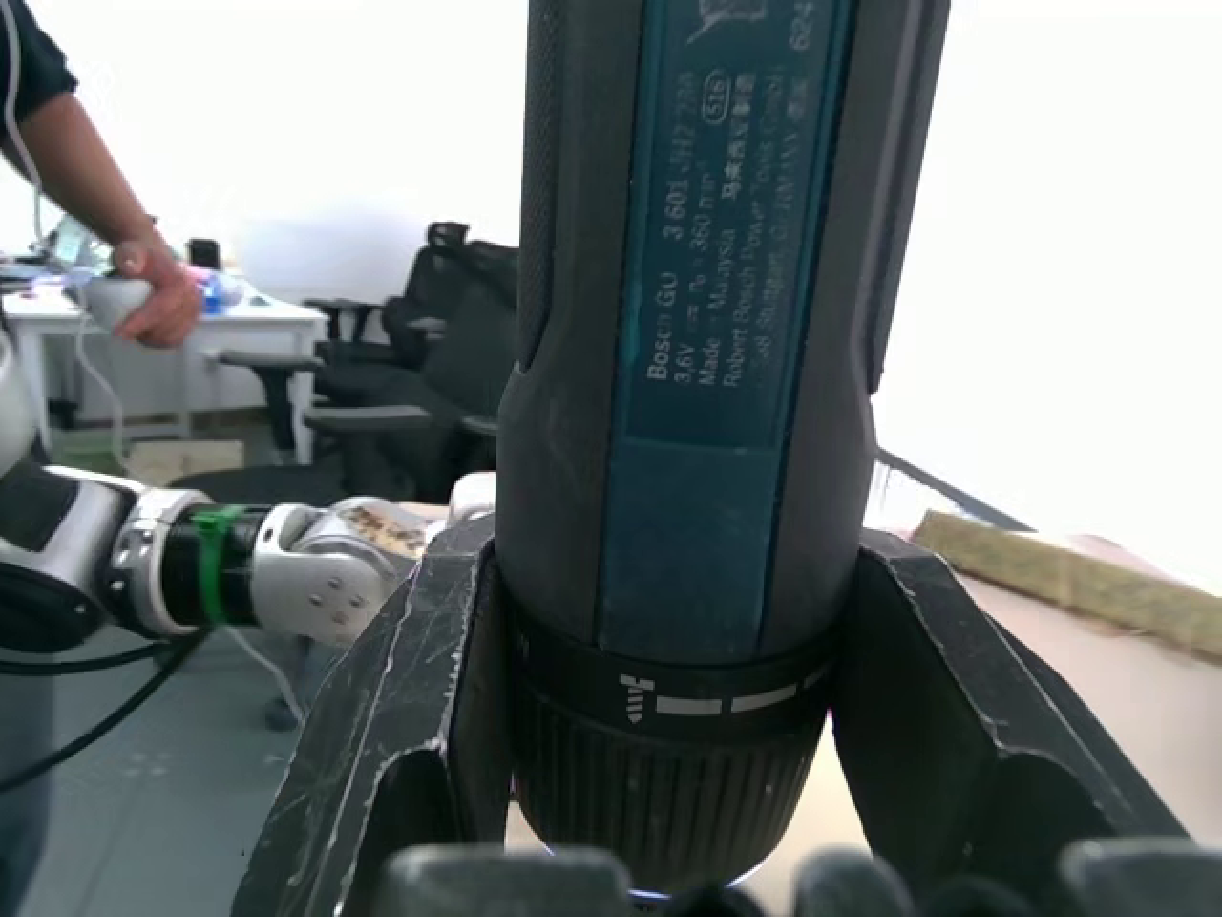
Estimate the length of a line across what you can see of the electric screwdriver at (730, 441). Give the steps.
True size ≈ 3.4 cm
Edge pixels: (501, 424), (873, 452)
Apparent size = √((873 - 501)² + (452 - 424)²) = 373 px
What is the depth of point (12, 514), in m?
0.322
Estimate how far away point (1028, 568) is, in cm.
67.5
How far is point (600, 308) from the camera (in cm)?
6.2
